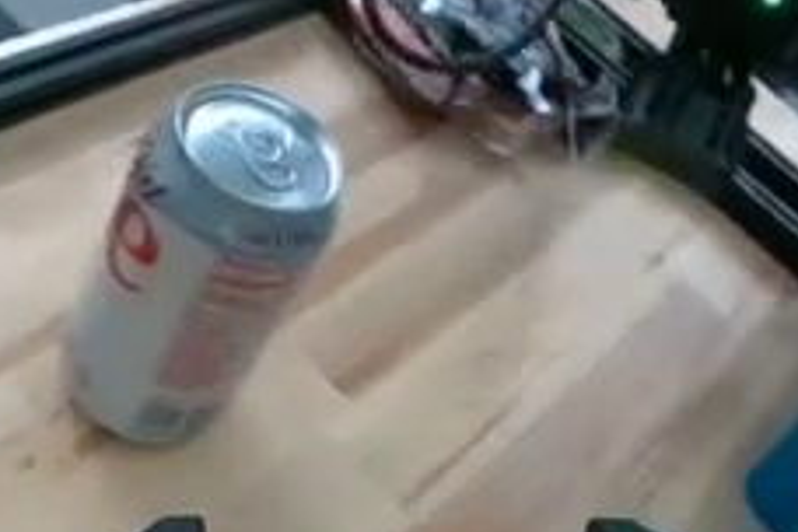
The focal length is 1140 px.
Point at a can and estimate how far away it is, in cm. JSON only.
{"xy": [222, 215], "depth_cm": 32.8}
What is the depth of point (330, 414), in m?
0.459
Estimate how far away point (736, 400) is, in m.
0.578
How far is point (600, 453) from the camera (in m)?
0.512
